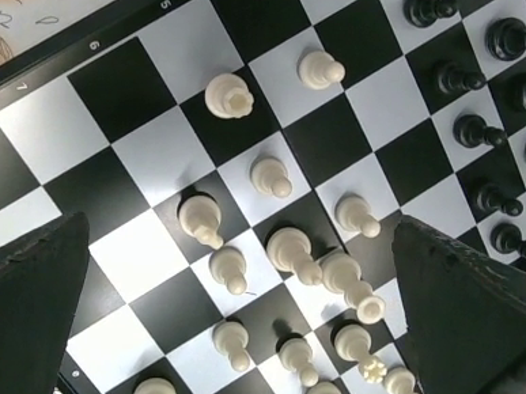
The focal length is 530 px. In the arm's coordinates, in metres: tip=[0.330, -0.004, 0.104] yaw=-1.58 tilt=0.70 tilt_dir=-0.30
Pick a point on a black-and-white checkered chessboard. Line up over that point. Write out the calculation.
Black-and-white checkered chessboard: at (95, 127)
Going straight down, the gripper lands at: (195, 169)
Gap right in the picture ≈ -0.039 m
Gap up in the picture ≈ 0.019 m
Picture right, in the arm's axes = (cos(yaw), sin(yaw)) = (cos(-1.58), sin(-1.58)) = (-0.009, -1.000)
Picture up, in the arm's axes = (-sin(yaw), cos(yaw)) = (1.000, -0.009)
Move = gap right × picture right + gap up × picture up = -0.039 × (-0.009, -1.000) + 0.019 × (1.000, -0.009) = (0.019, 0.039) m
New position = tip + move = (0.330, -0.004) + (0.019, 0.039) = (0.349, 0.035) m
Distance to move = √(0.019² + 0.039²) = 0.043 m
Lined up already (within 0.02 m)? 0.043 ≥ 0.02, so no
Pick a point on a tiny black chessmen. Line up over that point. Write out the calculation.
Tiny black chessmen: at (511, 38)
Going straight down, the gripper lands at: (195, 169)
Gap right in the picture ≈ 0.138 m
Gap up in the picture ≈ 0.056 m
Picture right, in the arm's axes = (cos(yaw), sin(yaw)) = (cos(-1.58), sin(-1.58)) = (-0.009, -1.000)
Picture up, in the arm's axes = (-sin(yaw), cos(yaw)) = (1.000, -0.009)
Move = gap right × picture right + gap up × picture up = 0.138 × (-0.009, -1.000) + 0.056 × (1.000, -0.009) = (0.055, -0.139) m
New position = tip + move = (0.330, -0.004) + (0.055, -0.139) = (0.385, -0.143) m
Distance to move = √(0.055² + (-0.139)²) = 0.149 m
Lined up already (within 0.02 m)? 0.149 ≥ 0.02, so no
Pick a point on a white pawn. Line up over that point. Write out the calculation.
White pawn: at (340, 268)
Going straight down, the gripper lands at: (195, 169)
Gap right in the picture ≈ 0.064 m
Gap up in the picture ≈ -0.046 m
Picture right, in the arm's axes = (cos(yaw), sin(yaw)) = (cos(-1.58), sin(-1.58)) = (-0.009, -1.000)
Picture up, in the arm's axes = (-sin(yaw), cos(yaw)) = (1.000, -0.009)
Move = gap right × picture right + gap up × picture up = 0.064 × (-0.009, -1.000) + (-0.046) × (1.000, -0.009) = (-0.047, -0.064) m
New position = tip + move = (0.330, -0.004) + (-0.047, -0.064) = (0.283, -0.068) m
Distance to move = √((-0.047)² + (-0.064)²) = 0.079 m
Lined up already (within 0.02 m)? 0.079 ≥ 0.02, so no
